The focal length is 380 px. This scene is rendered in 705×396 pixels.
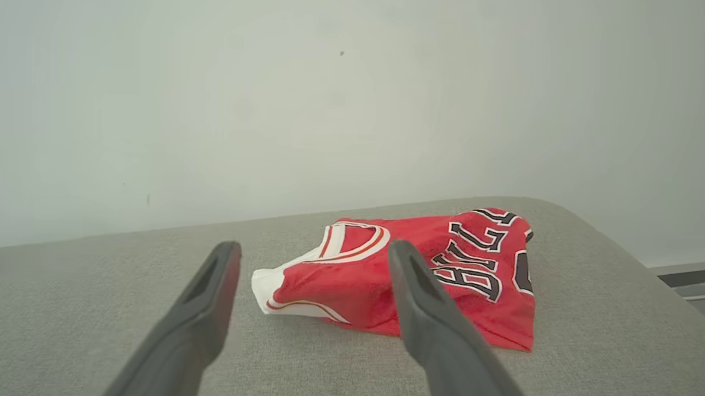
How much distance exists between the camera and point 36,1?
0.537 m

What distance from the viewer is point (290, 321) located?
0.312 metres

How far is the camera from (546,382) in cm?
24.5

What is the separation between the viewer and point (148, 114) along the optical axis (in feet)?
1.961

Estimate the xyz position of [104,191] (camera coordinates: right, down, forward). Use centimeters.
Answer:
(-43.8, -1.3, 63.8)

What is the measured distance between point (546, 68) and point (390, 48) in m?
0.233

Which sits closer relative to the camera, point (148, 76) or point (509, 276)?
point (509, 276)

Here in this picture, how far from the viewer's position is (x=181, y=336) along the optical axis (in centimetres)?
7.1

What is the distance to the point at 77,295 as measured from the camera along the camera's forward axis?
0.374m

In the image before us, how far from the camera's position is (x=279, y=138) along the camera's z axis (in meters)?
0.616

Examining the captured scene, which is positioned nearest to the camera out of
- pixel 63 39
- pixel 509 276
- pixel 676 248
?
pixel 509 276

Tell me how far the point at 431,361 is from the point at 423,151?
571 millimetres

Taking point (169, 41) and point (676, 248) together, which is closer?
point (169, 41)

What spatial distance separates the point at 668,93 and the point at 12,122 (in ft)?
3.429

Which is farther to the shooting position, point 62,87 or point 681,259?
point 681,259

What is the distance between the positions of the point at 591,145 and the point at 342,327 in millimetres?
546

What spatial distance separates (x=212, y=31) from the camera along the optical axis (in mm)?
562

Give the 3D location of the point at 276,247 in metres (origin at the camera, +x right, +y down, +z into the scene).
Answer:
(-0.090, 0.058, 0.432)

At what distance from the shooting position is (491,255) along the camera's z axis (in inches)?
12.34

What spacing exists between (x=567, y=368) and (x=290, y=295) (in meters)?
0.199

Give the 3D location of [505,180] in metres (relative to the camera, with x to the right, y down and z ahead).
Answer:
(0.254, -0.027, 0.649)

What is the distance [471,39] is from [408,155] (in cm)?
18.4

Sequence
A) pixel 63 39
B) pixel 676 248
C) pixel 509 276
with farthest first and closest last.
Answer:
pixel 676 248 > pixel 63 39 > pixel 509 276
